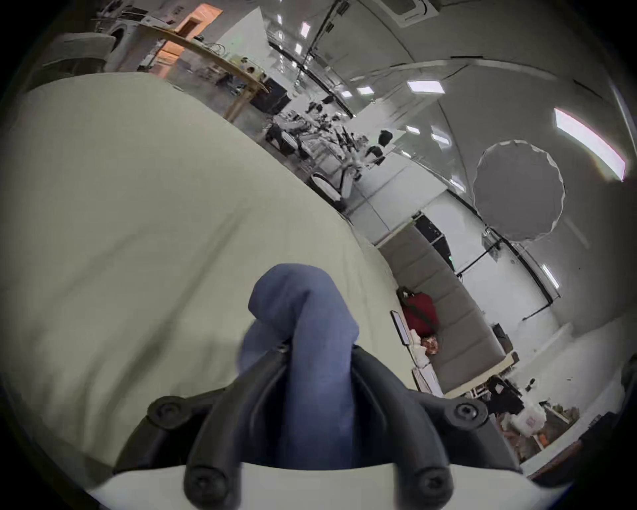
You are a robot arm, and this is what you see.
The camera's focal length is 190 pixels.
Query: Estimate the camera's range to point [242, 124]. Tell me briefly.
Result: The picture puts point [242, 124] at a depth of 281.9 centimetres.
Query: Is the camera more than 40 centimetres away from point [448, 288]?
Result: Yes
Query: Depth estimate for point [267, 238], please. Use a full sentence.
Result: In this image, the depth of point [267, 238] is roughly 40.0 centimetres.
